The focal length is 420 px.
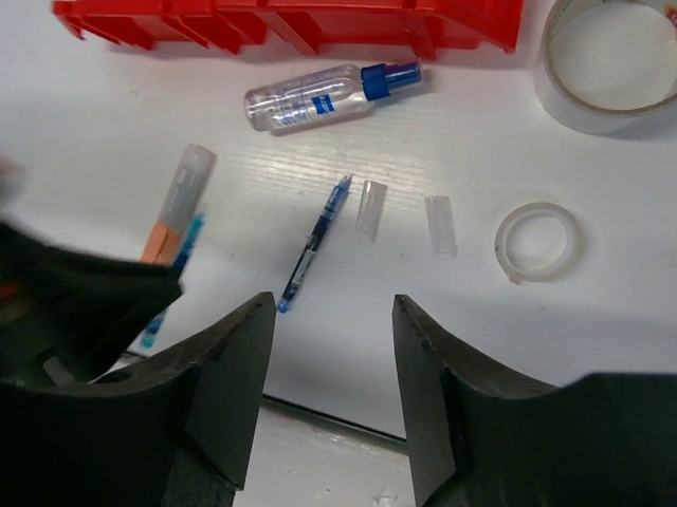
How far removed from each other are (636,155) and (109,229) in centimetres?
43.2

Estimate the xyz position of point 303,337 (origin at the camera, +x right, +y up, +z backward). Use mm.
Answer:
(-36, -70, -336)

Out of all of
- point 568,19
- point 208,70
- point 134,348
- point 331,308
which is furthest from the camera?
point 134,348

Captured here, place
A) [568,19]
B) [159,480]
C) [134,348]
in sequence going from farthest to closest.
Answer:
[134,348] > [568,19] > [159,480]

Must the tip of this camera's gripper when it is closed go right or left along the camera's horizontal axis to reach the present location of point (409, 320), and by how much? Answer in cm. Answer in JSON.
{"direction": "right", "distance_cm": 2.3}

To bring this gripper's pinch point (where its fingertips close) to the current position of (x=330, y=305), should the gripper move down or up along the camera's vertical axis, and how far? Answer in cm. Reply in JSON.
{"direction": "down", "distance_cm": 2.4}

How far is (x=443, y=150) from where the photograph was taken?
29.1 cm

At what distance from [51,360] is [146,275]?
0.071 meters

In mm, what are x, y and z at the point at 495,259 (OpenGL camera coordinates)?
(101, -6, -285)

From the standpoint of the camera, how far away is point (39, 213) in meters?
0.423

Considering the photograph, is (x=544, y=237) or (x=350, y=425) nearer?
(x=544, y=237)

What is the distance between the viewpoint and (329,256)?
323 mm

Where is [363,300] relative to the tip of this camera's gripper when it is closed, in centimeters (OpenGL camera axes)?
(1.8, -1.9, -16.8)

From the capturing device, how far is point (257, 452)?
35.5cm

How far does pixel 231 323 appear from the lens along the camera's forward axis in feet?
0.362

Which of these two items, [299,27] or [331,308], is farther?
[331,308]

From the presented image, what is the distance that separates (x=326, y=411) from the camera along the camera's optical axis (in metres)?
0.335

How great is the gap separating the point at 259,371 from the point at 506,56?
10.17 inches

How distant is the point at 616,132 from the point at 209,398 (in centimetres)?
28.0

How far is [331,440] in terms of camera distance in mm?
332

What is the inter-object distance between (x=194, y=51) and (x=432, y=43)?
209 millimetres

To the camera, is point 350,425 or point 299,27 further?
point 350,425

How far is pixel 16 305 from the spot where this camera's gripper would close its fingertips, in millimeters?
133

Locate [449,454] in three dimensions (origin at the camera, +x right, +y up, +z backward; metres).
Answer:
(0.016, -0.033, -0.066)

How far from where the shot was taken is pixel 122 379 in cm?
7.3

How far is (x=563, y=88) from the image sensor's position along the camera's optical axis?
0.226 meters

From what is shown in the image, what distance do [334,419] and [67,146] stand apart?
36.5 centimetres
